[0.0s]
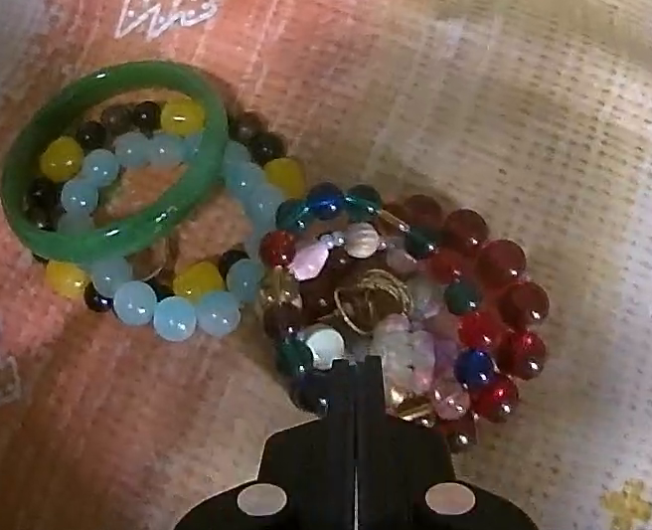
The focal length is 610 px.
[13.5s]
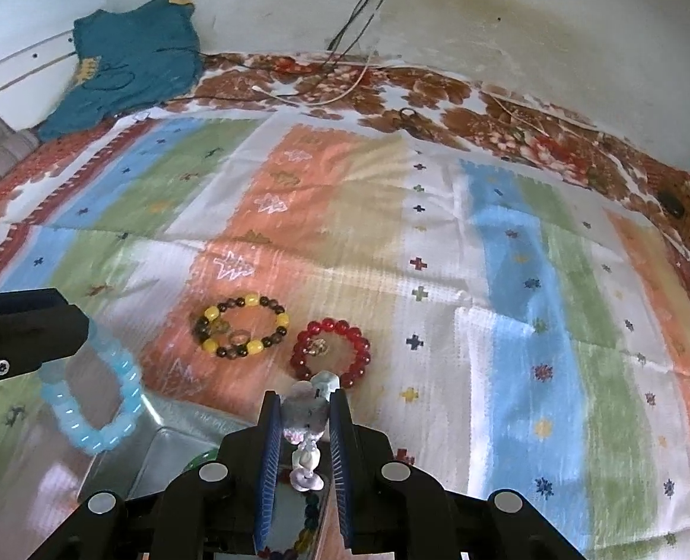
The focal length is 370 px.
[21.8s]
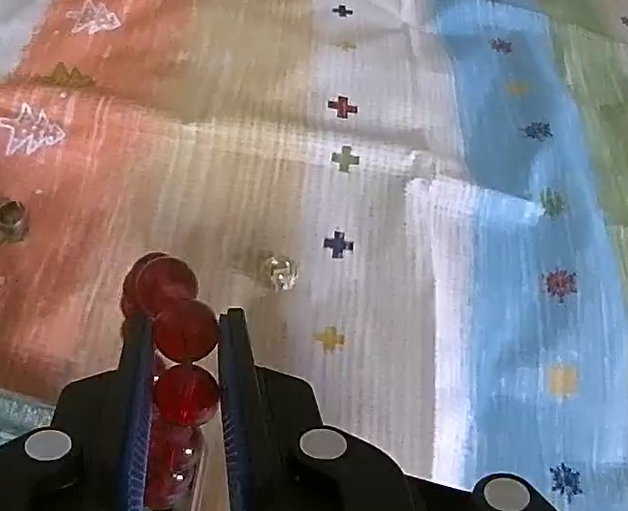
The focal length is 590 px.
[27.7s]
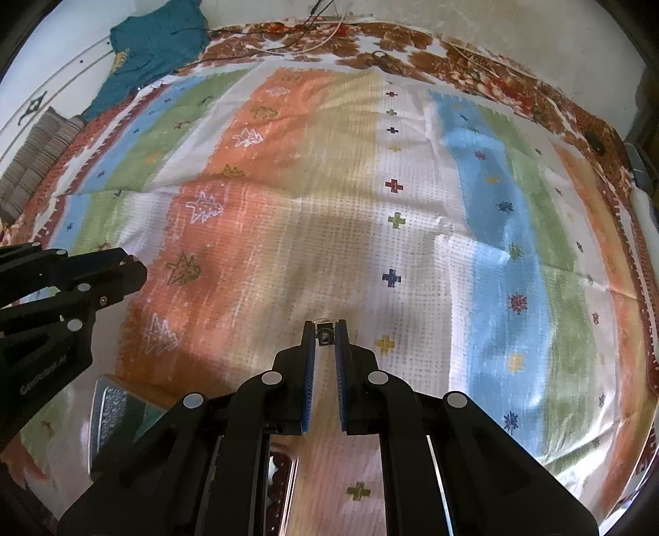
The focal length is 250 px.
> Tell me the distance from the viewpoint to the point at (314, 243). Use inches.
8.7
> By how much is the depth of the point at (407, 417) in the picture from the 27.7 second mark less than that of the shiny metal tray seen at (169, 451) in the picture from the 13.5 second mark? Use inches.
6.2
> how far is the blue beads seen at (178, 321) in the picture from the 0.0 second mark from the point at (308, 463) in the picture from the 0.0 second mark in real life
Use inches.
2.8
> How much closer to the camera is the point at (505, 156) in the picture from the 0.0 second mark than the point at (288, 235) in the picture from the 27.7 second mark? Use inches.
2.1
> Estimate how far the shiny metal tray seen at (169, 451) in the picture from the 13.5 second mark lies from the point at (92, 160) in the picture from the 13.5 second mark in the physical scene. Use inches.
22.4
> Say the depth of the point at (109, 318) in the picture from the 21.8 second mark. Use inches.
10.9
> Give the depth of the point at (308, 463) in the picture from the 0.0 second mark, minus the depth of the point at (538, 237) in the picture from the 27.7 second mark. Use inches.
-5.6
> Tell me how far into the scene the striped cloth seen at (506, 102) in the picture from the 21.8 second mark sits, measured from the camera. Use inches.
16.1
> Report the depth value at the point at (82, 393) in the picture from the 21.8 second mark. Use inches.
3.4
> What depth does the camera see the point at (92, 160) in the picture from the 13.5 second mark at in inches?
20.6
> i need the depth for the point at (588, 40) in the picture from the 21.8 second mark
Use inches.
19.5
